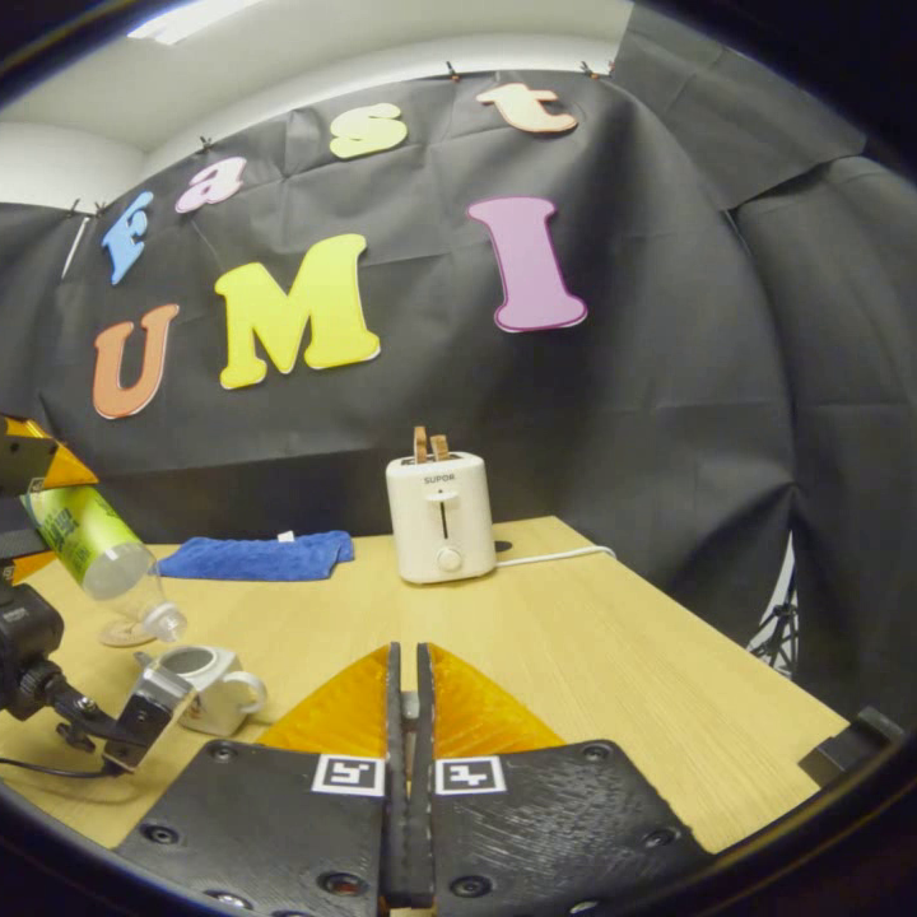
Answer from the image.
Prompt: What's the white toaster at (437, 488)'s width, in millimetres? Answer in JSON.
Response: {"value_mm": 124}

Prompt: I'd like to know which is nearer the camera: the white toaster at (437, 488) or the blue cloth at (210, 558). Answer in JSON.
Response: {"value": "white toaster"}

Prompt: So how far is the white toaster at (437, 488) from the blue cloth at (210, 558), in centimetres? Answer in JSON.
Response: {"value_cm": 44.5}

